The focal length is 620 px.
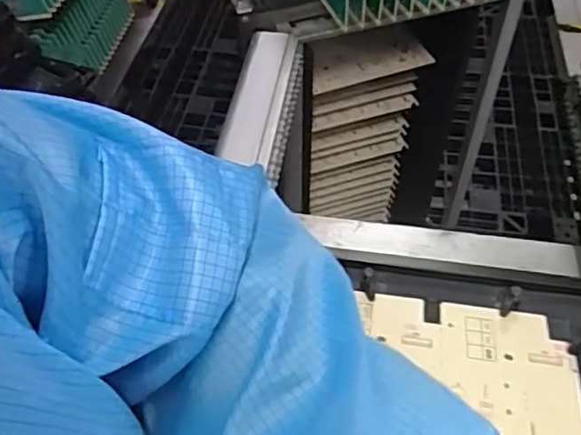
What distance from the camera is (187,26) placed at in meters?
1.617

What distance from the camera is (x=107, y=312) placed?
0.908 feet

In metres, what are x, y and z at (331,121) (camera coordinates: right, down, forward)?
(0.061, -0.144, 0.912)

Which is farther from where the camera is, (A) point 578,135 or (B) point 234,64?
(B) point 234,64

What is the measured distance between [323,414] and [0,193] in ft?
0.522

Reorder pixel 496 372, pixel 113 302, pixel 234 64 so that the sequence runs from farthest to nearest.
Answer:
pixel 234 64 > pixel 496 372 > pixel 113 302

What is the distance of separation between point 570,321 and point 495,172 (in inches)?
34.93

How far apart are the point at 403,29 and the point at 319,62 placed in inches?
5.05

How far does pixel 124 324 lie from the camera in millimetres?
278

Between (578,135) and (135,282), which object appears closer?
(135,282)

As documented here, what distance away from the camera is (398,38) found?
2.829 feet

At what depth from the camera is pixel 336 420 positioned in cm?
26.9

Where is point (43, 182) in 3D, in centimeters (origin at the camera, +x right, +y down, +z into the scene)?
(-9.1, -1.3, 22.4)

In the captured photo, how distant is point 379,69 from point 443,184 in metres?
0.474

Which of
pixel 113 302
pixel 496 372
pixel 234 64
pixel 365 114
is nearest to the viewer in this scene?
pixel 113 302

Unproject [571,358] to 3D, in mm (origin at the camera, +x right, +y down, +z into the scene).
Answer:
(181, 90, 413)

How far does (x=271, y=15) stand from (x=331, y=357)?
491 mm

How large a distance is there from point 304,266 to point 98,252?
11.0 centimetres

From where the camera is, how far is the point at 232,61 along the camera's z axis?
151.1 centimetres

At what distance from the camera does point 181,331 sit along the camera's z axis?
267 millimetres

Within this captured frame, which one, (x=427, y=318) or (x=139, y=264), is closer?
(x=139, y=264)

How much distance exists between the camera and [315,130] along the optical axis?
0.921m

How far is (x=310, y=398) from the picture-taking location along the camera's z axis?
27.8 cm
